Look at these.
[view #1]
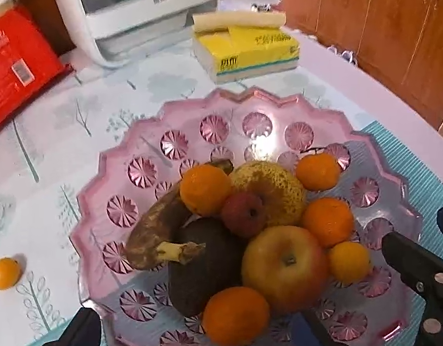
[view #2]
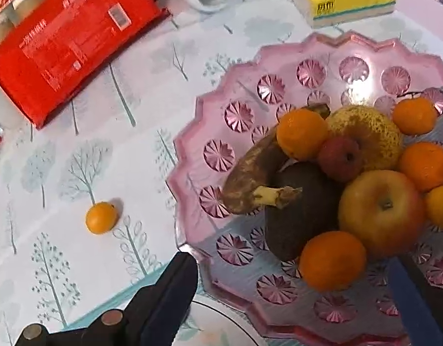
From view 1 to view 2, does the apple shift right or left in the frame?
right
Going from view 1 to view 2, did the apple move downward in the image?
no
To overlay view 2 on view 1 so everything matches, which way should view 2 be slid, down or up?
down
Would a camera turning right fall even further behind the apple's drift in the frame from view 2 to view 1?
yes
